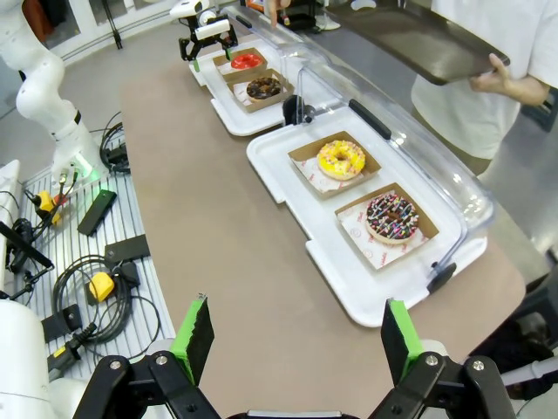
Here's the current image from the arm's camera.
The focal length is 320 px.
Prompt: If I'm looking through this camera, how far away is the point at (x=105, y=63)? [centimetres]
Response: 300.9 centimetres.

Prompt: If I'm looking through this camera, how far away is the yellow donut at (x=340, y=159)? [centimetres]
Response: 62.2 centimetres.

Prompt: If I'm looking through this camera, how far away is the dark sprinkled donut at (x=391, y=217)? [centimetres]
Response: 52.0 centimetres.

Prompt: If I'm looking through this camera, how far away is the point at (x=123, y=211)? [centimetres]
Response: 81.3 centimetres.

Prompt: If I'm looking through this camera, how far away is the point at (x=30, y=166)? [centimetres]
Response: 208.8 centimetres.

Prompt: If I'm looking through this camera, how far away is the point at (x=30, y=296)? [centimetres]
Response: 66.4 centimetres.

